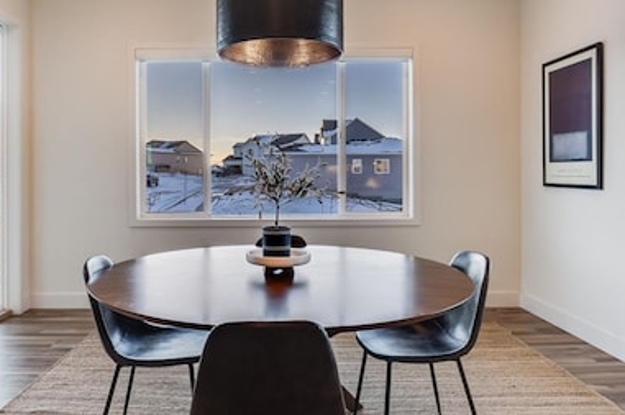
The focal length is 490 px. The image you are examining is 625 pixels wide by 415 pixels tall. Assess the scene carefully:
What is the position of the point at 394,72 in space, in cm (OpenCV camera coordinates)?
(70, -118, 432)

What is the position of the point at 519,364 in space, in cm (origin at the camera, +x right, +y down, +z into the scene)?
(121, 93, 306)

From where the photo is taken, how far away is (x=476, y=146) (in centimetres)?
428

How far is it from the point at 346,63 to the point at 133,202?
217 centimetres

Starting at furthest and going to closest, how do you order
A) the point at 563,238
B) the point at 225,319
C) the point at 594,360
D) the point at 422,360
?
the point at 563,238 → the point at 594,360 → the point at 422,360 → the point at 225,319

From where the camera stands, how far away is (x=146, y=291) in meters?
1.70

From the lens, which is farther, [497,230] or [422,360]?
[497,230]

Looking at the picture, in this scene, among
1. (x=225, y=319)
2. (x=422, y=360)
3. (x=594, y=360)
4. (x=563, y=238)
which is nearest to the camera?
(x=225, y=319)

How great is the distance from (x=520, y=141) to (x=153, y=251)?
10.7ft

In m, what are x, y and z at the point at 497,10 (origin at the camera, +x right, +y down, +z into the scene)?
(1.54, -1.66, 4.21)

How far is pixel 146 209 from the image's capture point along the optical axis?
4.21m

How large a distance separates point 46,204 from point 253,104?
1954 millimetres

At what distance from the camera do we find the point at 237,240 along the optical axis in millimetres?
4205

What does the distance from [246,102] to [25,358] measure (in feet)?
8.34

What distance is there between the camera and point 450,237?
169 inches

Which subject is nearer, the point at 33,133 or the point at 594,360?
the point at 594,360

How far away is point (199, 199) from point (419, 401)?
2.51 metres

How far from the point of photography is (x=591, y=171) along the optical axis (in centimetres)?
341

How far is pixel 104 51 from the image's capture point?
4018 millimetres

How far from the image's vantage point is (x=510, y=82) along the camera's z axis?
4.26 meters

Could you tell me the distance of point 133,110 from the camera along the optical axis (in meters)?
4.06

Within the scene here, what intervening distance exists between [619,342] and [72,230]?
13.3ft

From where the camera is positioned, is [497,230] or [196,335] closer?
[196,335]
